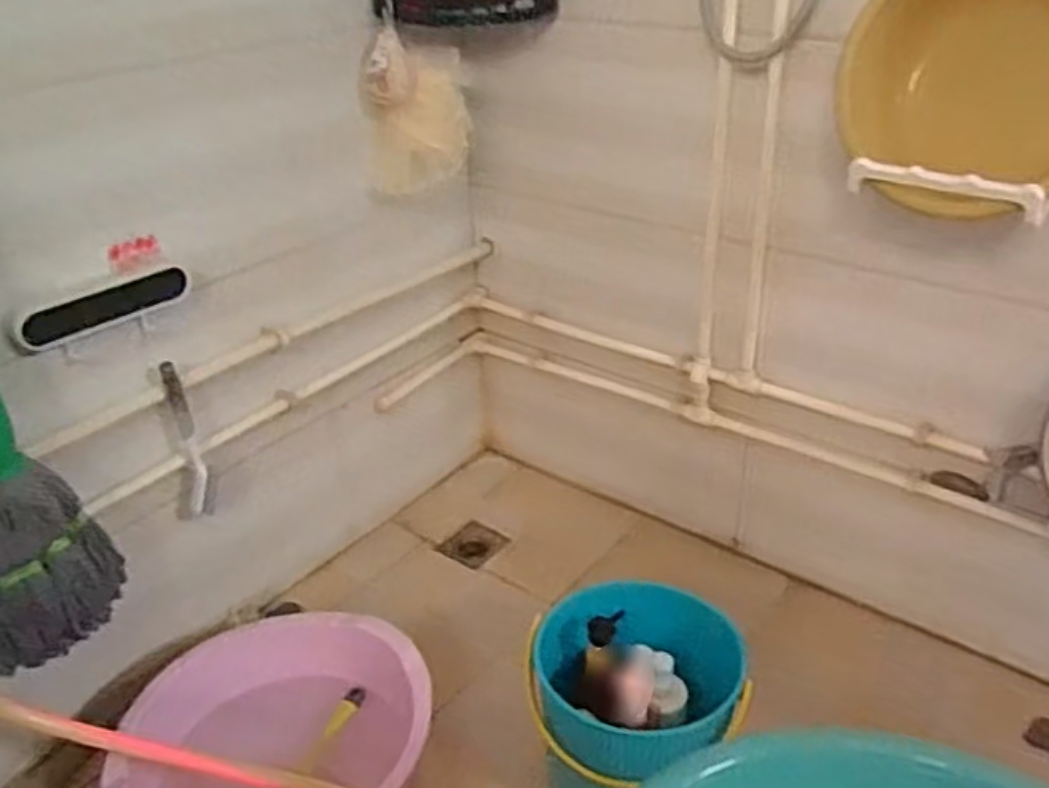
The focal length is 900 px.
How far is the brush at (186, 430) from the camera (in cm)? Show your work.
Edge pixels: (169, 360), (202, 515)
Physical span parallel to the image plane ≈ 22.3 cm
Span in pixels = sqrt((202 - 169)^2 + (515 - 360)^2) = 158 px
Distance from the camera = focal length * physical span / span in pixels = 900 * 22.3 / 158 = 127.0 cm
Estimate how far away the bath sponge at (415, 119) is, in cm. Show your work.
Edge pixels: (387, 22), (410, 196)
Physical span parallel to the image plane ≈ 28.2 cm
Span in pixels = sqrt((410 - 387)^2 + (196 - 22)^2) = 176 px
Distance from the camera = focal length * physical span / span in pixels = 900 * 28.2 / 176 = 144.2 cm
